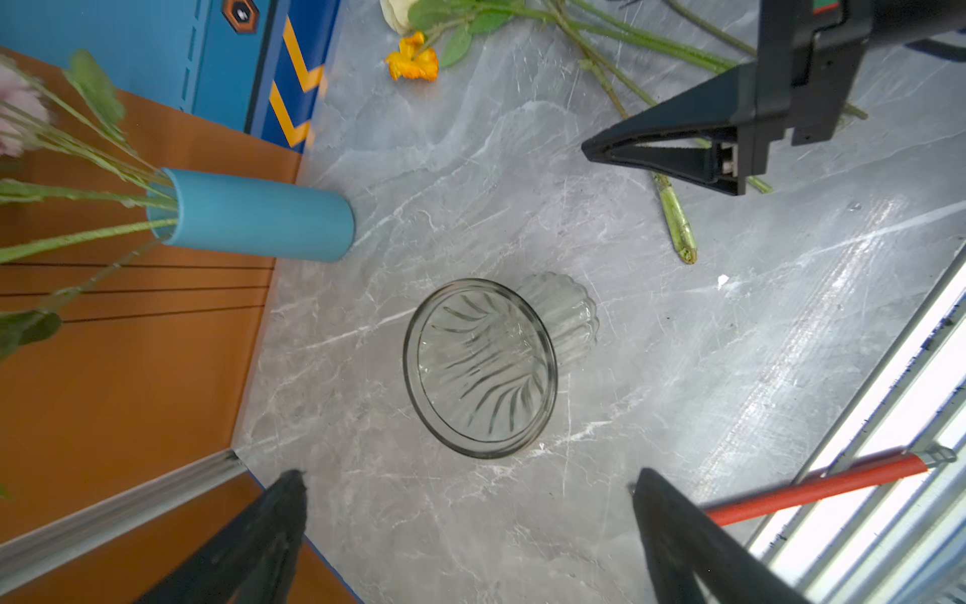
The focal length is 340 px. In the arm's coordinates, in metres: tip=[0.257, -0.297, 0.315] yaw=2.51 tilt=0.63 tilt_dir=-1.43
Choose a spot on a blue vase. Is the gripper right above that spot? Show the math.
Blue vase: pixel (236, 215)
Spot straight below the gripper: (593, 337)
Gap right in the image ≈ -0.347 m
Gap up in the image ≈ 0.125 m
Image right, in the arm's axes = (cos(yaw), sin(yaw)) = (cos(2.51), sin(2.51)) = (-0.807, 0.590)
Image up, in the arm's axes = (-sin(yaw), cos(yaw)) = (-0.590, -0.807)
Move = gap right × image right + gap up × image up = -0.347 × (-0.807, 0.590) + 0.125 × (-0.590, -0.807) = (0.206, -0.306) m
Target = tip + move = (0.257, -0.297) + (0.206, -0.306) = (0.463, -0.603) m
Distance to move = √(0.206² + (-0.306)²) = 0.369 m
Lined up (within 0.02 m)? 0.369 ≥ 0.02, so no
